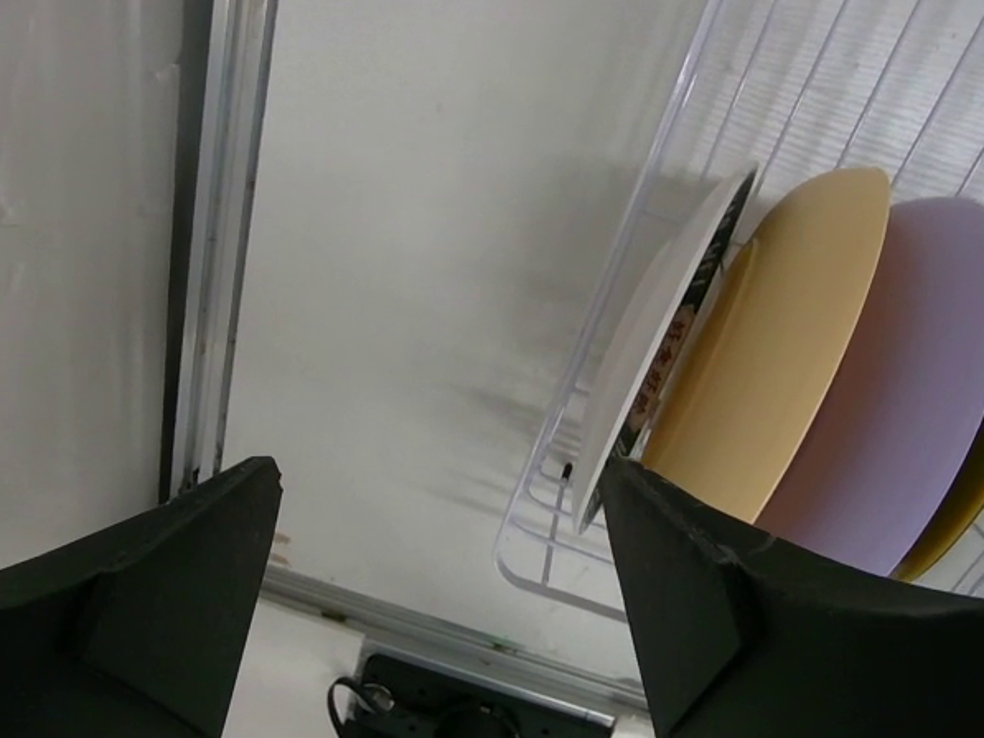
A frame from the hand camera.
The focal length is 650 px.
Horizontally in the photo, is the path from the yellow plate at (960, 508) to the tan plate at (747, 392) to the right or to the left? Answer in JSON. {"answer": "left"}
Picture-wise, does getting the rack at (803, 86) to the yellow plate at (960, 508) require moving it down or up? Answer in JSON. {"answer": "down"}
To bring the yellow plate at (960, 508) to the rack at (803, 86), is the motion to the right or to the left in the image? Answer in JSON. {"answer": "left"}
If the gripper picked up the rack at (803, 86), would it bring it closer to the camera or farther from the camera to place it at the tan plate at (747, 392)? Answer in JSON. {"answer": "closer"}
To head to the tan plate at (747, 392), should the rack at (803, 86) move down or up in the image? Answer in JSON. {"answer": "down"}
